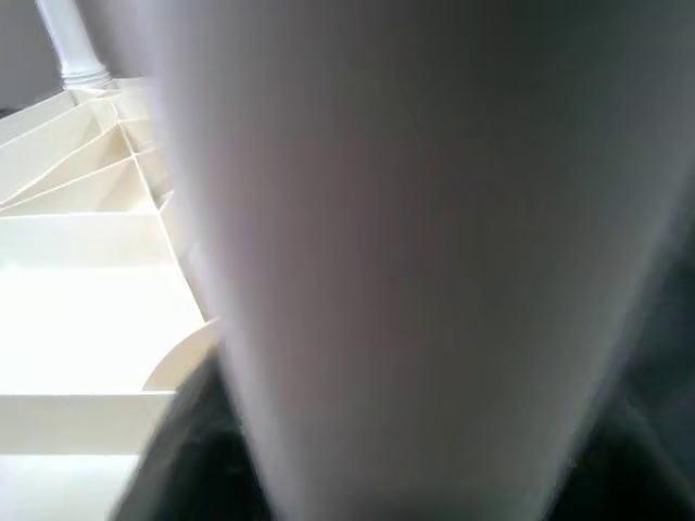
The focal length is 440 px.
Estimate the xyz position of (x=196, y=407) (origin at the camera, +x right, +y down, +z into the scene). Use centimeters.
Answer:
(-2.1, 2.1, 6.2)

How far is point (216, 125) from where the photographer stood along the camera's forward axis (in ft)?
0.167

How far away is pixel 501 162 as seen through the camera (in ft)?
0.145

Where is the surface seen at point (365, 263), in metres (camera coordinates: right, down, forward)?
(0.002, 0.001, 0.051)

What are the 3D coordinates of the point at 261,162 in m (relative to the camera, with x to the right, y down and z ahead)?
(-0.010, -0.011, 0.050)

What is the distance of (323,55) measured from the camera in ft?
0.143

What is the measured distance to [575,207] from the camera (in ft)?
0.154

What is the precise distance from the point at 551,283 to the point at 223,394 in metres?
0.047

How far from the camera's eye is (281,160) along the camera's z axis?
1.94 inches

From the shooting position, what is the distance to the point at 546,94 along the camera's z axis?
42 mm

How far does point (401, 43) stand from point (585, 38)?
1.7cm

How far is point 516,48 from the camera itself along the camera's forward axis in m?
0.040

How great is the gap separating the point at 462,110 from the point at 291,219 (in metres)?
0.022

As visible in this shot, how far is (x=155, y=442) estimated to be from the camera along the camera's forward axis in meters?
0.059

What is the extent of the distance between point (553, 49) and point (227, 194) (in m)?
0.038

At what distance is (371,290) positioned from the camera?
0.052 m

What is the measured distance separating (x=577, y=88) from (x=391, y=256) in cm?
2.5
